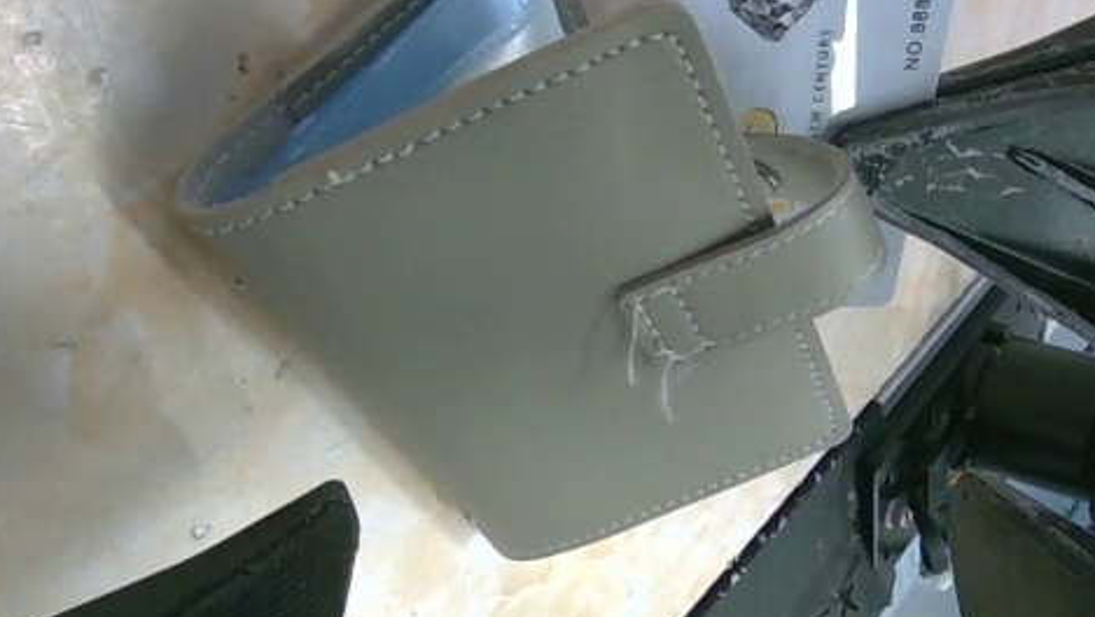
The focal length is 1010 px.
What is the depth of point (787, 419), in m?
0.174
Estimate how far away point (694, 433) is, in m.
0.173
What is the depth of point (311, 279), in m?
0.140
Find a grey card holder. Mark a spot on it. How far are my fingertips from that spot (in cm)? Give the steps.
Where the fingertips would meet: pixel (658, 501), depth ≈ 14.9 cm
Grey card holder: pixel (507, 241), depth ≈ 14.1 cm
Ahead = object depth − fingertip depth = 14.1 − 14.9 = -0.8 cm
Right of the fingertips ≈ -2.1 cm
Down from the fingertips ≈ -3.7 cm
Total distance = √(ahead² + right² + down²) = √((-0.8)² + (-2.1)² + (-3.7)²) = 4.3 cm
